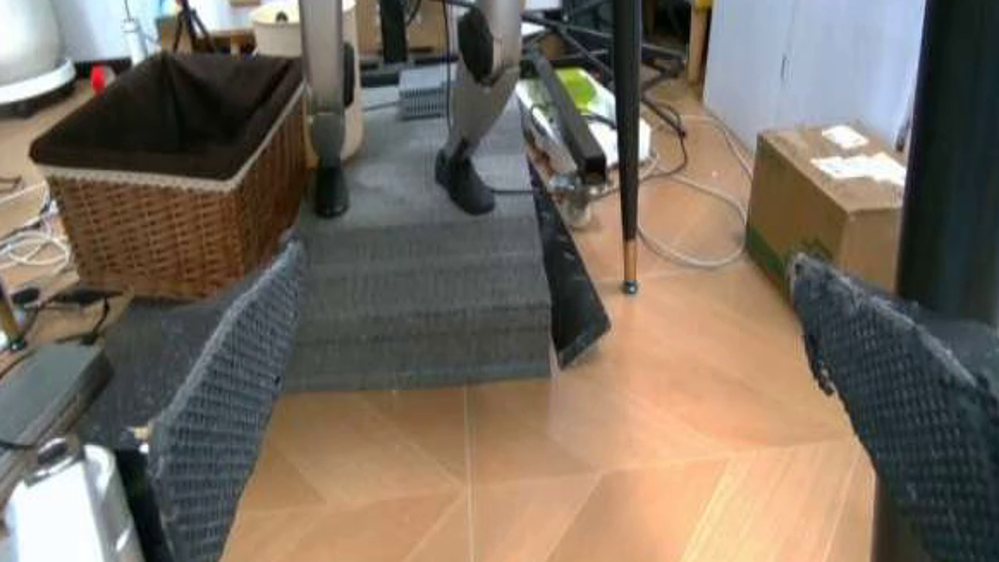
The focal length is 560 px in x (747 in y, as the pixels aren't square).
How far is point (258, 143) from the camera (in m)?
1.01
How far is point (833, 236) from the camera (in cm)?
96.4
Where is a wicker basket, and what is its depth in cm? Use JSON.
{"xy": [183, 165], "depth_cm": 90.6}
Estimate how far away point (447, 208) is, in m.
1.22
